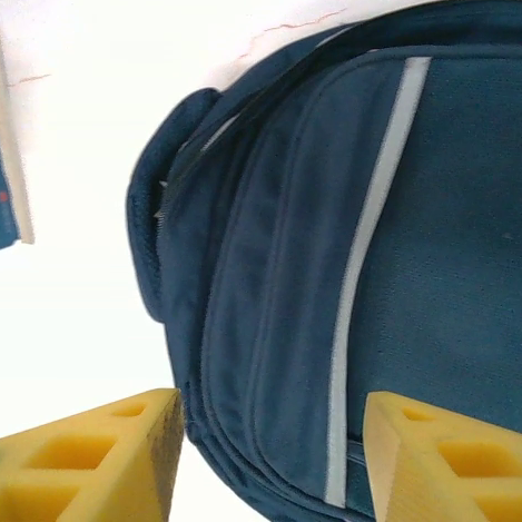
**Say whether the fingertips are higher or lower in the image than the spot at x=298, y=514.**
The fingertips are higher in the image.

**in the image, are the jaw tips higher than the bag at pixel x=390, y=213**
No.

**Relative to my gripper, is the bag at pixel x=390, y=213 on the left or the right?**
I'd say right.

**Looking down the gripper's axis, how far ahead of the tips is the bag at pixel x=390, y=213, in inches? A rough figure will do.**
The bag at pixel x=390, y=213 is 5 inches ahead.

